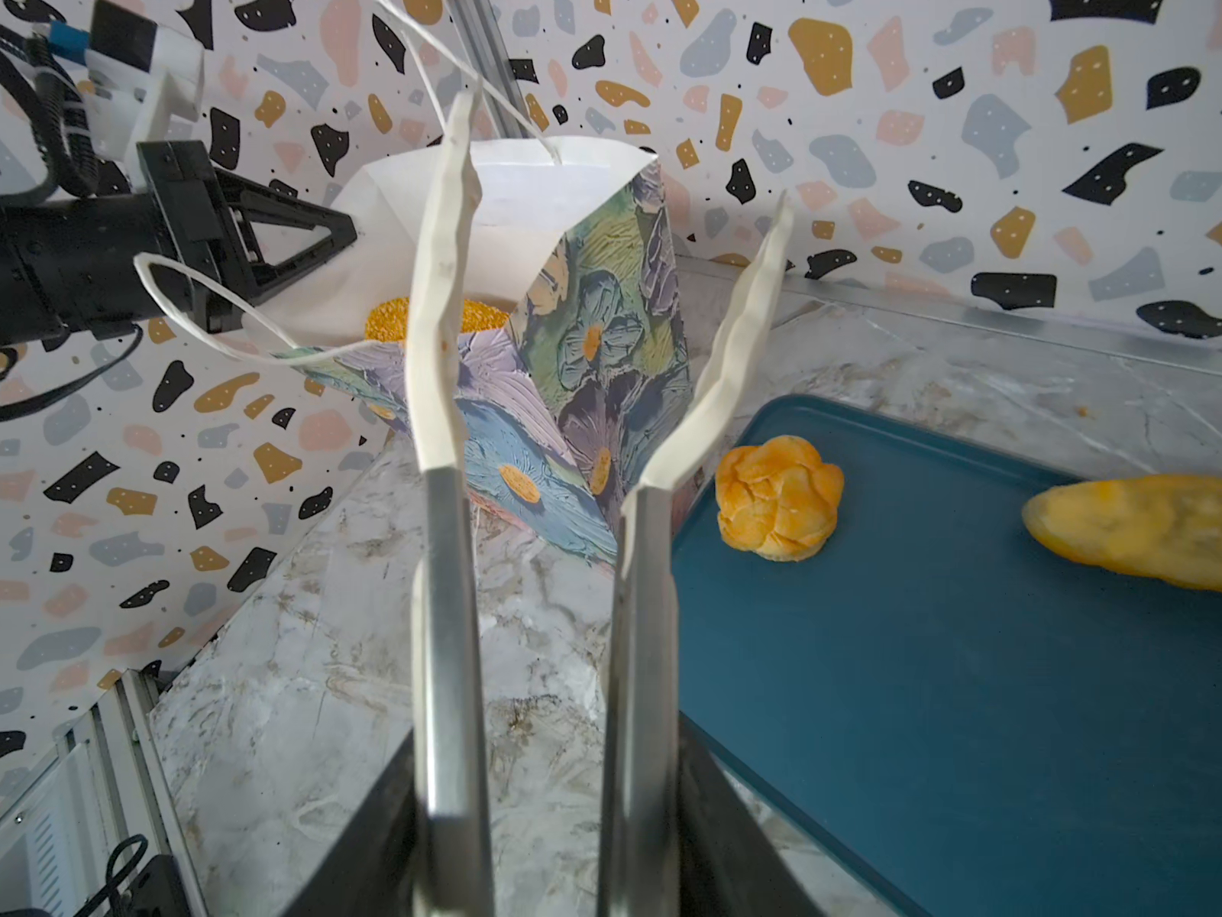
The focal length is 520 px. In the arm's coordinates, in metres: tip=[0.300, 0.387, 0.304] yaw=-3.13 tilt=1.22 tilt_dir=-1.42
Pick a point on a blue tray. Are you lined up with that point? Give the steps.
Blue tray: pixel (981, 714)
Spot straight below the gripper: (544, 747)
Error right in the picture: about 0.157 m
Error up in the picture: about 0.061 m
Picture right, in the arm's axes = (cos(yaw), sin(yaw)) = (cos(-3.13), sin(-3.13)) = (-1.000, -0.012)
Picture up, in the arm's axes = (-sin(yaw), cos(yaw)) = (0.012, -1.000)
Move = error right * picture right + error up * picture up = 0.157 * (-1.000, -0.012) + 0.061 * (0.012, -1.000) = (-0.156, -0.063) m
New position = tip + move = (0.300, 0.387) + (-0.156, -0.063) = (0.144, 0.324) m
Length of the move = sqrt((-0.156)^2 + (-0.063)^2) = 0.168 m
Lined up (within 0.02 m)? 0.168 >= 0.02, so no
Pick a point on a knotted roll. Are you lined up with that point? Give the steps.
Knotted roll: pixel (777, 495)
Spot straight below the gripper: (544, 747)
Error right in the picture: about 0.086 m
Error up in the picture: about 0.189 m
Picture right, in the arm's axes = (cos(yaw), sin(yaw)) = (cos(-3.13), sin(-3.13)) = (-1.000, -0.012)
Picture up, in the arm's axes = (-sin(yaw), cos(yaw)) = (0.012, -1.000)
Move = error right * picture right + error up * picture up = 0.086 * (-1.000, -0.012) + 0.189 * (0.012, -1.000) = (-0.084, -0.190) m
New position = tip + move = (0.300, 0.387) + (-0.084, -0.190) = (0.216, 0.197) m
Length of the move = sqrt((-0.084)^2 + (-0.190)^2) = 0.208 m
Lined up (within 0.02 m)? 0.208 >= 0.02, so no
